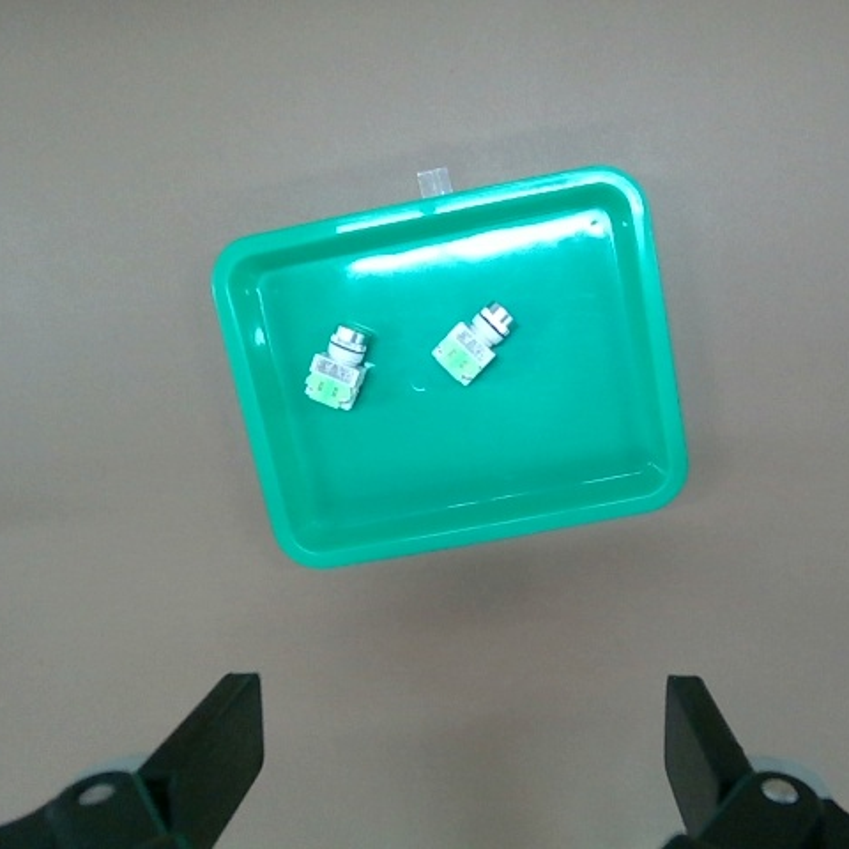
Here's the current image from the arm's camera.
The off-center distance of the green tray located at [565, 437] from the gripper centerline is 5 centimeters to the right.
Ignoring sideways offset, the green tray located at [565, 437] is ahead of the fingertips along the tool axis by 40 centimeters.
